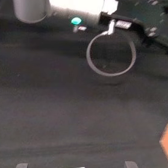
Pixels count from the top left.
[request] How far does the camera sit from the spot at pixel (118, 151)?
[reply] 31.7 centimeters
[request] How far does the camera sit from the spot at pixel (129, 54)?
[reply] 49.8 centimeters
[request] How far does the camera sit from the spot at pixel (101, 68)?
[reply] 45.1 centimeters
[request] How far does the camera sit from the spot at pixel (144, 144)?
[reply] 33.2 centimeters
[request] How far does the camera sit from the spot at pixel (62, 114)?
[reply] 35.3 centimeters
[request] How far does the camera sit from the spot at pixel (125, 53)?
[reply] 50.0 centimeters
